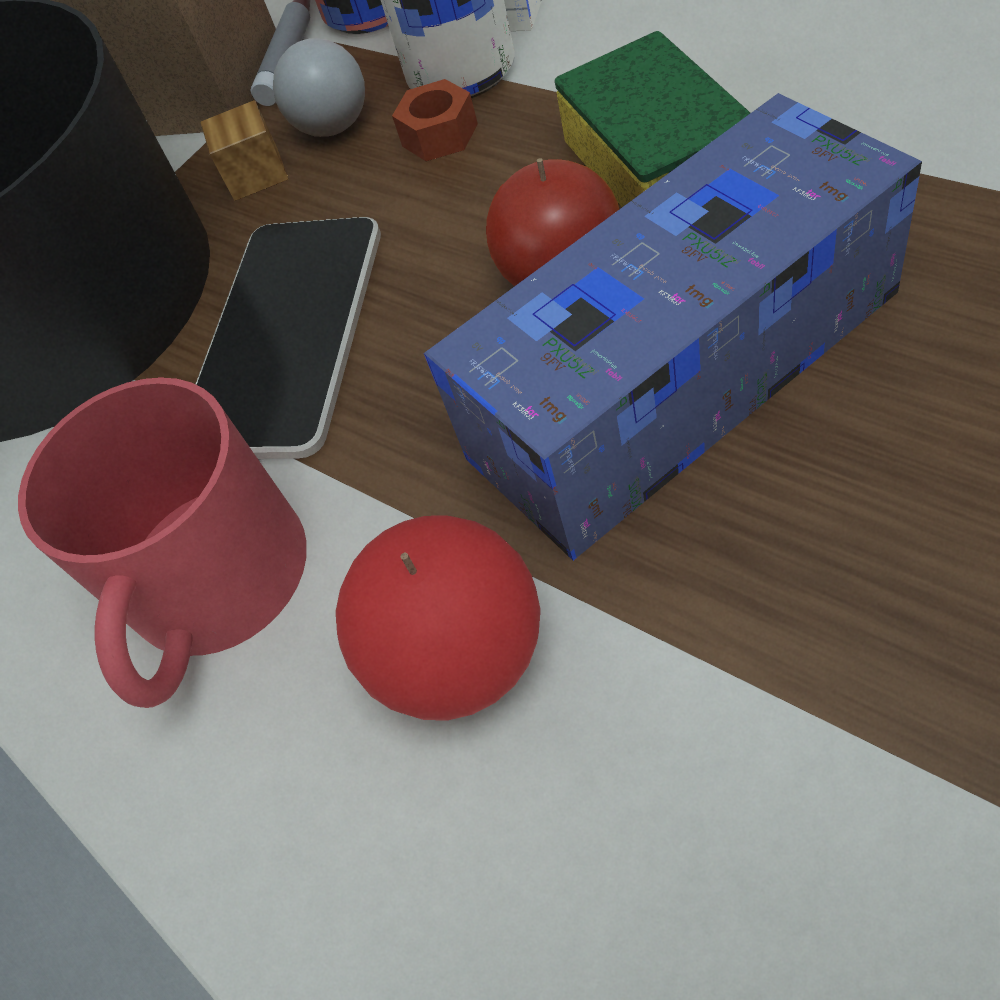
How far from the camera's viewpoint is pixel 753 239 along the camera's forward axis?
1.189 ft

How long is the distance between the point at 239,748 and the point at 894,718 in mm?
235

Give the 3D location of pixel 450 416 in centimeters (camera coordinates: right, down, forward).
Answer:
(-2.0, -3.4, 39.5)

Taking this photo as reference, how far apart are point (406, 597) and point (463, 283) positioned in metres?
0.22

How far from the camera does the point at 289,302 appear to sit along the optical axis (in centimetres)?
48.9

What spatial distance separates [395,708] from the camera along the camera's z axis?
0.33 meters

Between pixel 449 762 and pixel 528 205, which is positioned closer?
pixel 449 762

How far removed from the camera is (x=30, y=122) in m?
0.56

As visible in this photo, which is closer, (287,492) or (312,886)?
(312,886)

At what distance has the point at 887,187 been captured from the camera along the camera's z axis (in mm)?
364

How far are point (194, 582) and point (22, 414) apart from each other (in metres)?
0.18

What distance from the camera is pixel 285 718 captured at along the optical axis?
0.37 meters

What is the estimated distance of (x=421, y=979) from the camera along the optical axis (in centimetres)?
31.3

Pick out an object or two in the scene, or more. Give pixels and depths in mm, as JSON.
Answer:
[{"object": "marker", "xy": [278, 43], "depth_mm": 609}, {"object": "nut", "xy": [438, 129], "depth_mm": 527}]

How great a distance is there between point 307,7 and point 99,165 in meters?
0.27

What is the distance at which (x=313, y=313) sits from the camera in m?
0.48

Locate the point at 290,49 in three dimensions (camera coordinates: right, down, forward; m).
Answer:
(-0.115, -0.248, 0.539)

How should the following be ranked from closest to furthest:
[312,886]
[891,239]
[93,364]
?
[312,886]
[891,239]
[93,364]
